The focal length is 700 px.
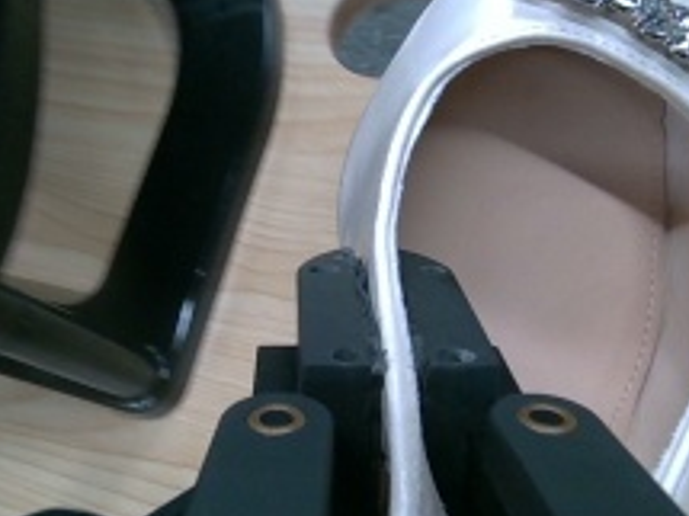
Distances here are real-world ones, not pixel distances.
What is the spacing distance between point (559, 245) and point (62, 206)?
0.192 m

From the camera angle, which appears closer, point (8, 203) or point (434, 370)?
point (434, 370)

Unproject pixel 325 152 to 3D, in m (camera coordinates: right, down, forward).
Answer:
(-0.007, -0.037, 0.246)

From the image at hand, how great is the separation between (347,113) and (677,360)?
0.481 feet

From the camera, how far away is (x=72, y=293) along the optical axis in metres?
0.251

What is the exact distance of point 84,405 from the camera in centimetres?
23.4

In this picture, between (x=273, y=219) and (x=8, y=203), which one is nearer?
(x=8, y=203)

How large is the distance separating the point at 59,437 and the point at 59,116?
0.134 m

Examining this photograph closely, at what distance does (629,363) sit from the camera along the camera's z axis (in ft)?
0.506

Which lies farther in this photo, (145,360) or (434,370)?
(145,360)

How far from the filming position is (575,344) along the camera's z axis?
0.530 feet

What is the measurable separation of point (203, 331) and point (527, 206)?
0.118m

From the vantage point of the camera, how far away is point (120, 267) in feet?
0.775

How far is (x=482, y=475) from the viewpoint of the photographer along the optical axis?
78mm

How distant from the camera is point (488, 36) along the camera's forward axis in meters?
0.113

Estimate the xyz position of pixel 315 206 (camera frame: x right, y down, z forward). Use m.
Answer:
(-0.010, -0.017, 0.239)

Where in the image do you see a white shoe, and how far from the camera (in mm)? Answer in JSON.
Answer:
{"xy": [578, 190], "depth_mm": 161}

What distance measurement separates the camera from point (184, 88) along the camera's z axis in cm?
25.9
